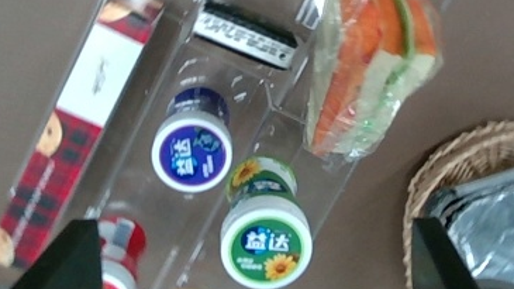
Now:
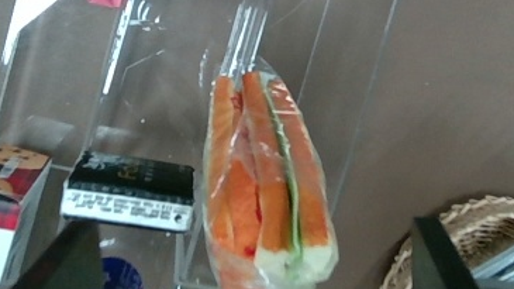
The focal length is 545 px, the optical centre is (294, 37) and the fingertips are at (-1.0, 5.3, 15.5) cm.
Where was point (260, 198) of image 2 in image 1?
[380, 23]
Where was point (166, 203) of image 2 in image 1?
[276, 42]
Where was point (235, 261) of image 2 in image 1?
[353, 65]
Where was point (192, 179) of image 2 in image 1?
[293, 33]
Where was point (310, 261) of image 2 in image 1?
[416, 67]
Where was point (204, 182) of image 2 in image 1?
[326, 13]
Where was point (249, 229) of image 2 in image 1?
[372, 38]
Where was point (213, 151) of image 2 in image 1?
out of view
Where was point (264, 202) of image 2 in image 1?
[383, 25]
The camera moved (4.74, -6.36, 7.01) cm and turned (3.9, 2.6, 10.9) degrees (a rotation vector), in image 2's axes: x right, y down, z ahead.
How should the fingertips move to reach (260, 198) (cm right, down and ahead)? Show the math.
In image 1: (380, 23)
Lens distortion: small
With the camera's turn undone = (380, 23) rotated by (-3.9, -2.6, -10.9) degrees = (354, 46)
Disparity in y = 46 - 198 = -152 px
Pixels from centre = 46 - 37 = 9 px
Depth = (focal length * move down - pixels from centre * move ahead) / disparity = (545 * (-6.36) - 9 * 7.01) / (-152) = (-3466.2 - 63.09) / (-152) = -3529.29 / (-152) = 23.2 cm
Right of the camera = (x - centre x) * depth / focal length = (260 - 294) * 23.2 / 545 = -1.4 cm
Down from the camera = (y - centre y) * depth / focal length = (198 - 37) * 23.2 / 545 = 6.9 cm
From the fingertips = (right, down, depth) - fingertips = (-1.4, 6.9, 23.2) - (-1.0, 5.3, 15.5) = (-0.4, 1.6, 7.7) cm
Would the fingertips close on that exact spot? no
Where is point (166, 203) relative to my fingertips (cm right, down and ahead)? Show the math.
In image 1: (276, 42)
Lens distortion: small
With the camera's turn undone = (276, 42) rotated by (-3.9, -2.6, -10.9) degrees = (256, 85)
Disparity in y = 85 - 203 = -118 px
Pixels from centre = 85 - 37 = 48 px
Depth = (focal length * move down - pixels from centre * move ahead) / disparity = (545 * (-6.36) - 48 * 7.01) / (-118) = (-3466.2 - 336.48) / (-118) = -3802.68 / (-118) = 32.2 cm
Right of the camera = (x - centre x) * depth / focal length = (166 - 294) * 32.2 / 545 = -7.6 cm
Down from the camera = (y - centre y) * depth / focal length = (203 - 37) * 32.2 / 545 = 9.8 cm
From the fingertips = (right, down, depth) - fingertips = (-7.6, 9.8, 32.2) - (-1.0, 5.3, 15.5) = (-6.6, 4.5, 16.7) cm
Would the fingertips close on that exact spot? no
